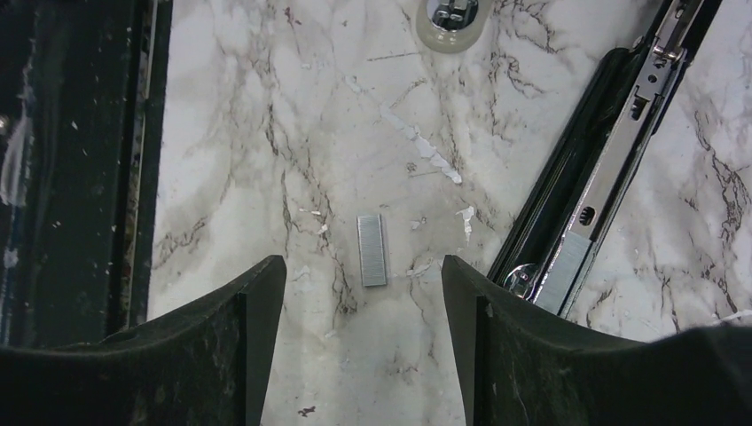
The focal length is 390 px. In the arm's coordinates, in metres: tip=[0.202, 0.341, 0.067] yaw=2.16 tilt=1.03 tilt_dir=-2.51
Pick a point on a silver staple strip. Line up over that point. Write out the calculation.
Silver staple strip: pixel (369, 222)
Going straight down, the gripper lands at: (376, 267)
Gap right in the image ≈ -0.003 m
Gap up in the image ≈ 0.024 m
Image right, in the arm's axes = (cos(yaw), sin(yaw)) = (cos(2.16), sin(2.16)) = (-0.556, 0.831)
Image up, in the arm's axes = (-sin(yaw), cos(yaw)) = (-0.831, -0.556)
Move = gap right × image right + gap up × image up = -0.003 × (-0.556, 0.831) + 0.024 × (-0.831, -0.556) = (-0.018, -0.016) m
New position = tip + move = (0.202, 0.341) + (-0.018, -0.016) = (0.184, 0.325) m
Distance to move = √((-0.018)² + (-0.016)²) = 0.024 m
Lined up before the move (within 0.02 m)? 0.024 ≥ 0.02, so no
